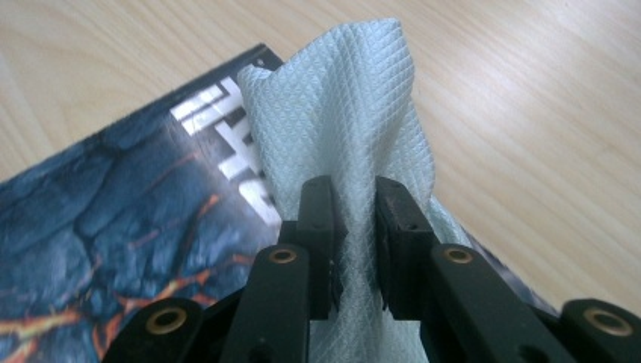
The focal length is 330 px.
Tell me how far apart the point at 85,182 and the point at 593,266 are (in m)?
0.20

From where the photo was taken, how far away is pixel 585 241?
0.452 ft

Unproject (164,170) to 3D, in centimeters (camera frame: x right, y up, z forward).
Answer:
(-5.6, 0.4, 11.9)

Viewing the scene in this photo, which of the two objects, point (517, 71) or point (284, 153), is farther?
point (517, 71)

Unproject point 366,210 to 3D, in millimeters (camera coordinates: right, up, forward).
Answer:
(12, -8, 86)

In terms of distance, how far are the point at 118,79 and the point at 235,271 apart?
0.336ft

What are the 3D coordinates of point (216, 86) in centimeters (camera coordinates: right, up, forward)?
(-4.3, 4.0, 13.8)

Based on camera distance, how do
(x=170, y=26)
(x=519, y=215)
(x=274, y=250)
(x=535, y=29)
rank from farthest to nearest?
(x=535, y=29) > (x=170, y=26) > (x=519, y=215) > (x=274, y=250)

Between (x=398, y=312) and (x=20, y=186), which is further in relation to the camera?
(x=20, y=186)

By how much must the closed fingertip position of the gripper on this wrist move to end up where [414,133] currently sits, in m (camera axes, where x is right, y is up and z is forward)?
(0.024, 0.023, 0.002)

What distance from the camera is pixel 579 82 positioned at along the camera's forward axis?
17.8 cm

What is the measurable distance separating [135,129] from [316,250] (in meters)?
0.09

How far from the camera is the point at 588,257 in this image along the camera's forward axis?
0.441ft

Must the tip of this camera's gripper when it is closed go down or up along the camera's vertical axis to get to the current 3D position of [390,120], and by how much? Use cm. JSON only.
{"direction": "up", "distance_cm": 2.4}

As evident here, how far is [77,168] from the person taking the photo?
11.5 cm

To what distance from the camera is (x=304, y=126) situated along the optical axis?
103 millimetres

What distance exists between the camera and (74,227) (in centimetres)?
10.7

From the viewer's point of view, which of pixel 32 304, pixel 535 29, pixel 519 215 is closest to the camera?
pixel 32 304

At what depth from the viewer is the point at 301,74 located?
0.337ft

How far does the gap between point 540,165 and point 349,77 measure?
113 millimetres

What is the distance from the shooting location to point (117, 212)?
11.0 centimetres

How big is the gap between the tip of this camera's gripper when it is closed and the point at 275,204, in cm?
2.4

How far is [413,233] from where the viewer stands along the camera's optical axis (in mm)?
71

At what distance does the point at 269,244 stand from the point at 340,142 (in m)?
0.04

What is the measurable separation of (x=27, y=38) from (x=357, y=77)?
0.512 ft

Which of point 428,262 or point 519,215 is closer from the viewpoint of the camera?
point 428,262

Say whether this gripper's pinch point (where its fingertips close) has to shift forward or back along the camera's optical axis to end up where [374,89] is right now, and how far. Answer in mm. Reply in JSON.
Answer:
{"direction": "back", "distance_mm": 23}
